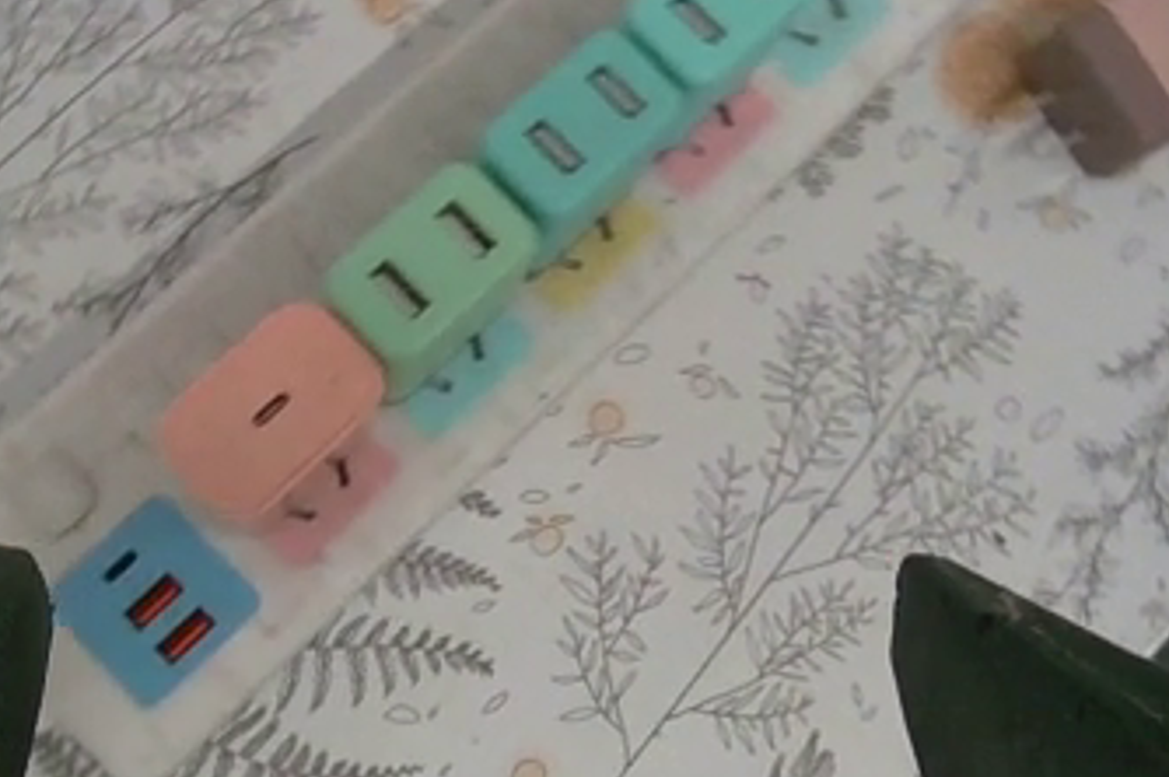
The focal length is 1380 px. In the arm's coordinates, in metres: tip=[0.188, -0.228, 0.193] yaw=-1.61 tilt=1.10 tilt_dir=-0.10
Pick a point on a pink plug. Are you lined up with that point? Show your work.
Pink plug: at (278, 404)
Where the gripper would land if it went straight down: (382, 657)
Offset right in the image: about -0.024 m
Offset up in the image: about 0.044 m
Image right, in the arm's axes = (cos(yaw), sin(yaw)) = (cos(-1.61), sin(-1.61)) = (-0.039, -0.999)
Image up, in the arm's axes = (-sin(yaw), cos(yaw)) = (0.999, -0.039)
Move = offset right * image right + offset up * image up = -0.024 * (-0.039, -0.999) + 0.044 * (0.999, -0.039) = (0.045, 0.022) m
Goal = tip + move = (0.188, -0.228) + (0.045, 0.022) = (0.233, -0.206) m
Length of the move = sqrt(0.045^2 + 0.022^2) = 0.050 m
Lined up (within 0.02 m)? 0.050 >= 0.02, so no
